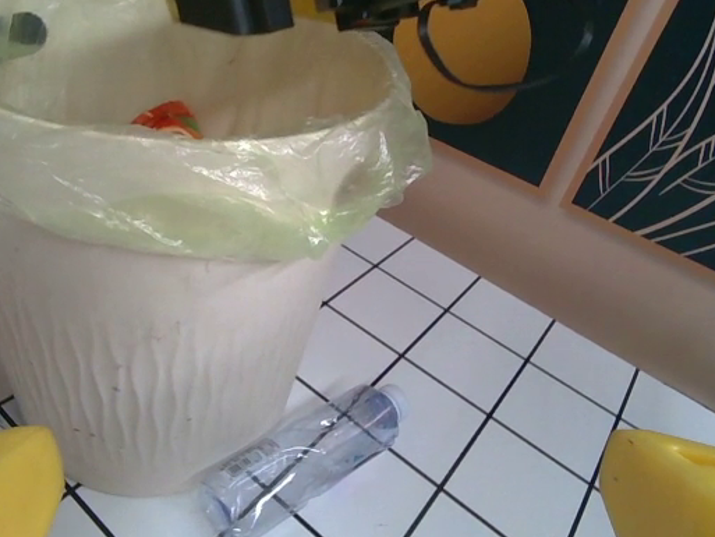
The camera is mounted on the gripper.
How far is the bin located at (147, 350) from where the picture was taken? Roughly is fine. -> 28 cm
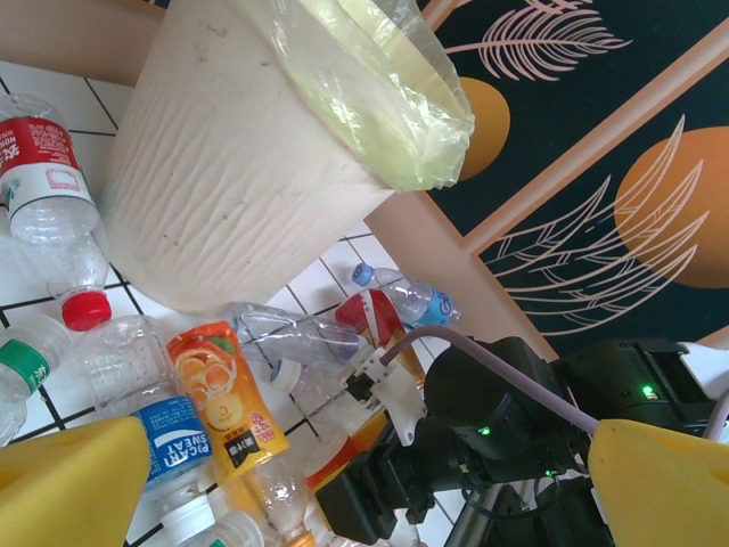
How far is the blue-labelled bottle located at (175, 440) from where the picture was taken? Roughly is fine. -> 30 cm
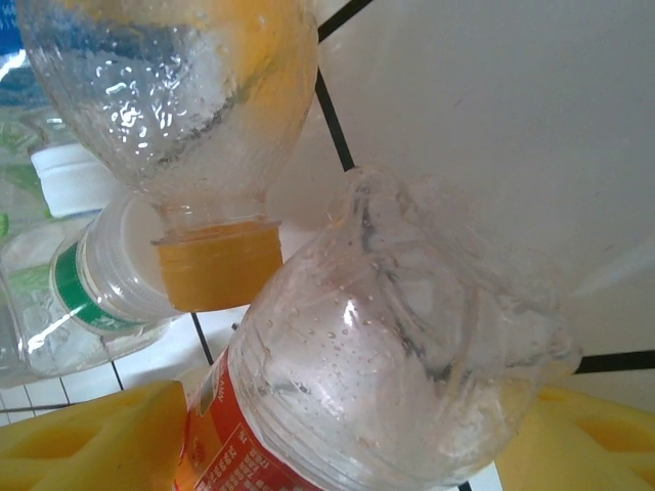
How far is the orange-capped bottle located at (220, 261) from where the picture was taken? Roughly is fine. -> 9 cm
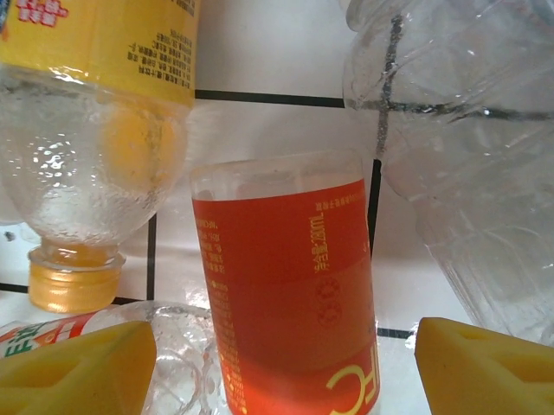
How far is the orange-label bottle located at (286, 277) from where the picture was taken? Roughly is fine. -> 9 cm
